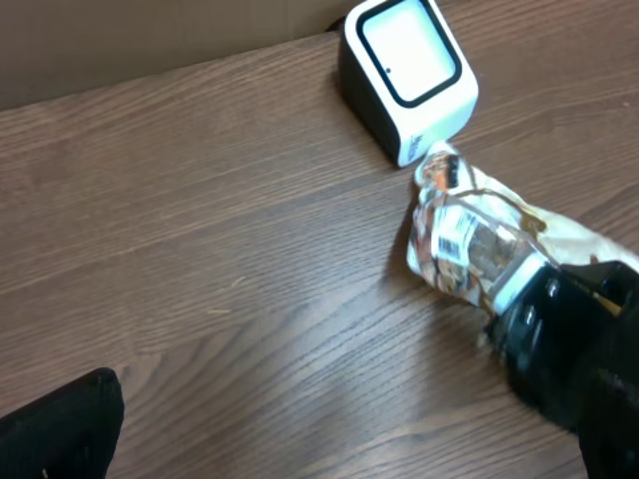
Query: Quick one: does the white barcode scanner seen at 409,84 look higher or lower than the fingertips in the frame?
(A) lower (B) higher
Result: B
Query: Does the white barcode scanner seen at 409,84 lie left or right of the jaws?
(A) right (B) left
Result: A
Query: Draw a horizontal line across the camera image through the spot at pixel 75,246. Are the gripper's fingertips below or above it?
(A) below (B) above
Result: A
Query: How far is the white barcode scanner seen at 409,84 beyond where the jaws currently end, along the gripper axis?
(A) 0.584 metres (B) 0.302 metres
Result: B
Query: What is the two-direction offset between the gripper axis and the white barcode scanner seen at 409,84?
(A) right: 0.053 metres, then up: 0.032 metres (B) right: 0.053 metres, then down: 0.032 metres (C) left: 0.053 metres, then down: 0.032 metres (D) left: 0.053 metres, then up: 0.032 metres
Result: A
